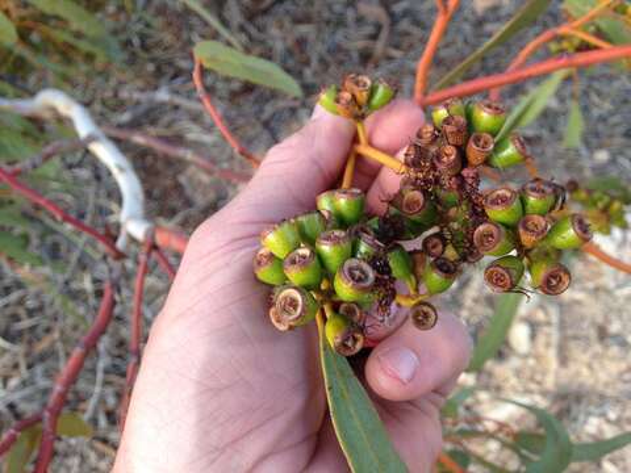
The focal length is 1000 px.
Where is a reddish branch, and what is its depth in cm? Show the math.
Location: (136, 327)
Edge pixels: (121, 430), (147, 237)
Apparent size = √((147 − 121)² + (430 − 237)²) = 195 px
Actual size ≈ 6.8 cm
Distance from the camera = focal length × actual size ÷ apparent size = 1000 × 6.8 ÷ 195 = 34.9 cm
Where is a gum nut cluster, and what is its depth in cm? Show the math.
Location: (420, 231)
Edge pixels: (270, 284), (556, 184)
Apparent size = √((556 − 270)² + (284 − 184)²) = 303 px
Actual size ≈ 8.0 cm
Distance from the camera = focal length × actual size ÷ apparent size = 1000 × 8.0 ÷ 303 = 26.4 cm
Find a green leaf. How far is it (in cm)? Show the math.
Location: (245, 67)
Edge pixels: (195, 47), (301, 90)
Apparent size = √((301 − 195)² + (90 − 47)²) = 114 px
Actual size ≈ 4.0 cm
Distance from the camera = focal length × actual size ÷ apparent size = 1000 × 4.0 ÷ 114 = 35.1 cm
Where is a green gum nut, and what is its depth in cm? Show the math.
Location: (569, 233)
Edge pixels: (546, 241), (588, 226)
Apparent size = √((588 − 546)² + (241 − 226)²) = 45 px
Actual size ≈ 1.1 cm
Distance from the camera = focal length × actual size ÷ apparent size = 1000 × 1.1 ÷ 45 = 24.4 cm
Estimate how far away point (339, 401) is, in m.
0.261
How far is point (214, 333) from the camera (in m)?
0.288
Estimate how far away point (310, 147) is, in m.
0.340
